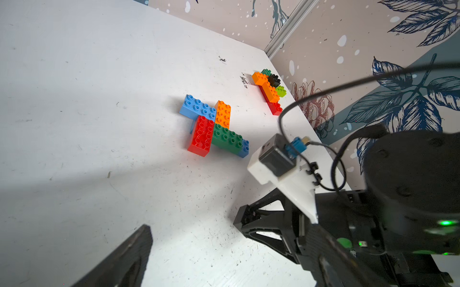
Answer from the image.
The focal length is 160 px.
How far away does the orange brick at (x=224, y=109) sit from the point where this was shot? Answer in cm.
~34 cm

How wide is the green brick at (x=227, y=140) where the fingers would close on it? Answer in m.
~0.04 m

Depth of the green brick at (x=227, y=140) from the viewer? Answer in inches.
~12 in

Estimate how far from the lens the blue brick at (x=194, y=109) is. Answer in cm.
~29 cm

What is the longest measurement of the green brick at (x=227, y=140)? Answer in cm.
~6 cm

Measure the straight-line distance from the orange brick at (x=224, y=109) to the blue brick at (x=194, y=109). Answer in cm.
~7 cm

